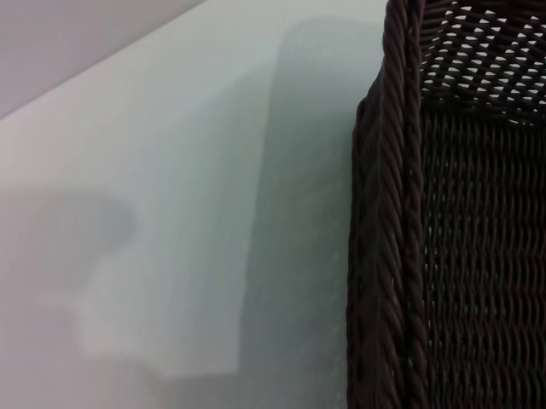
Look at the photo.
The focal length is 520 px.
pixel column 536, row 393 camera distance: 10.5 inches
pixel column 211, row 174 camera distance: 11.1 inches
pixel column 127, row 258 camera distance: 10.0 inches
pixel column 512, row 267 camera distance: 11.4 inches
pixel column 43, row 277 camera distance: 9.5 inches
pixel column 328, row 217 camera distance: 11.4 inches
